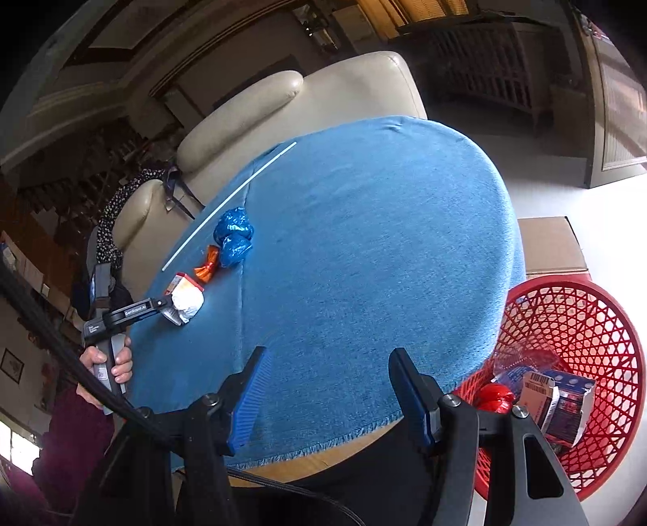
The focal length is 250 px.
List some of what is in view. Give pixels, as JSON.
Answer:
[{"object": "red basket", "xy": [606, 324]}]

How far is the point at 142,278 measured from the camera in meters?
0.982

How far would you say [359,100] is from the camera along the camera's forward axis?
63.4 centimetres

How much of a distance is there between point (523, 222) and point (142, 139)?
17.814 ft

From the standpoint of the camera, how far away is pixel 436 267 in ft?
0.698

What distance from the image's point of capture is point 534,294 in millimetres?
198

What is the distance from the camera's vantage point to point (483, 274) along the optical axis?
0.603ft

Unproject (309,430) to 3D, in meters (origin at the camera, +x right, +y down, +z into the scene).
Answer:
(-0.015, 0.121, 0.180)

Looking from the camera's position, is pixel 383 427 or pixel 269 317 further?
pixel 269 317

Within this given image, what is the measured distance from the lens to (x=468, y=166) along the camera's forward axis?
0.267 metres

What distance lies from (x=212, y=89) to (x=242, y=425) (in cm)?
494.3

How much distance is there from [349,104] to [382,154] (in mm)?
440

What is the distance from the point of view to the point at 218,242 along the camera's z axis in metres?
0.391

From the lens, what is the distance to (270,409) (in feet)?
0.682

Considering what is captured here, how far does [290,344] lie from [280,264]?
0.128 metres

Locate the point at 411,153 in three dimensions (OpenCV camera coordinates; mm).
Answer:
(136, -212, 345)

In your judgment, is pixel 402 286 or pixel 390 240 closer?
pixel 402 286

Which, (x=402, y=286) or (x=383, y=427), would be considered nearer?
(x=383, y=427)
